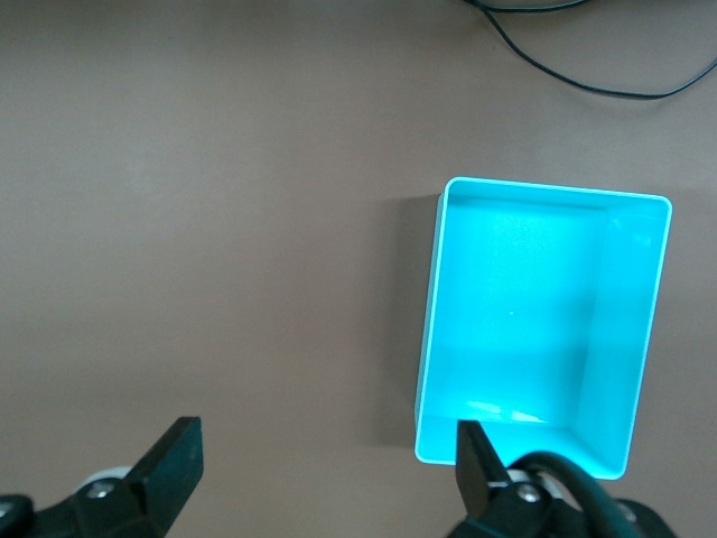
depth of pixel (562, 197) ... 49.0 centimetres
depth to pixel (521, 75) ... 52.8 centimetres
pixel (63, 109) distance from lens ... 54.0 centimetres
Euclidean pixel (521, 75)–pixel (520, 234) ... 19.5 centimetres
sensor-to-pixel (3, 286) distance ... 56.9 centimetres
